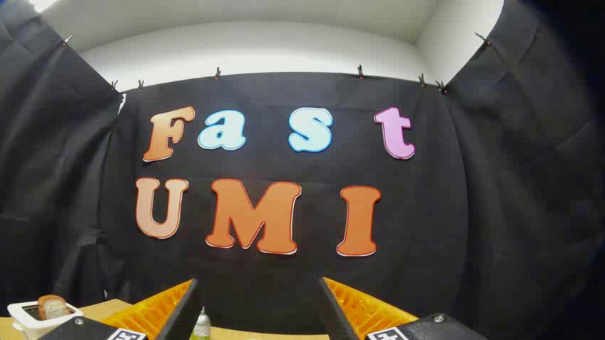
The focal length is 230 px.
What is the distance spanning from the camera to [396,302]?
0.776 meters

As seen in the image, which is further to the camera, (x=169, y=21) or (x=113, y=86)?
(x=169, y=21)

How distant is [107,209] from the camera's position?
0.938m

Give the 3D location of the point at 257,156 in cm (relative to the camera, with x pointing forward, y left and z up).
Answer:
(99.7, 19.1, 6.8)

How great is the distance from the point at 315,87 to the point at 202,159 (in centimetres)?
69.7

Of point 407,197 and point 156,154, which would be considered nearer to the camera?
point 407,197

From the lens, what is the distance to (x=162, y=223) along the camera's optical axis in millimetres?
907

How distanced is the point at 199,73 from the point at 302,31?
3.508 ft

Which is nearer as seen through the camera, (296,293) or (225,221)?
(296,293)

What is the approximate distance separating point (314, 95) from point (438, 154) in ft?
2.255

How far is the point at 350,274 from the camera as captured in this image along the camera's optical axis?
2.697 feet

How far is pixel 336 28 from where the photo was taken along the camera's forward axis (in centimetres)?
185.7

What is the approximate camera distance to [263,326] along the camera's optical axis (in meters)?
0.738

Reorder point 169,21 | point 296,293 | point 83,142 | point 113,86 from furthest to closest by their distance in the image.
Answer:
point 169,21, point 113,86, point 83,142, point 296,293

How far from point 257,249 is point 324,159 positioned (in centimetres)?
50.7

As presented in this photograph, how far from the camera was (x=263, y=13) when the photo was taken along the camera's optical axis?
1.717m

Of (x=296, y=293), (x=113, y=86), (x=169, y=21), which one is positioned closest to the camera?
(x=296, y=293)

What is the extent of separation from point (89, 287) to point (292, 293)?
1089 millimetres

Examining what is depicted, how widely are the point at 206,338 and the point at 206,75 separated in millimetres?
1672

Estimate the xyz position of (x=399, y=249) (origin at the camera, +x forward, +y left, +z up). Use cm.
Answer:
(85.4, -41.0, -36.0)

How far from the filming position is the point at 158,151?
1045mm

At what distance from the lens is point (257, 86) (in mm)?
1162

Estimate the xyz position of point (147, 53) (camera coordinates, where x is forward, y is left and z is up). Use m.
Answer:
(1.548, 1.344, 1.296)
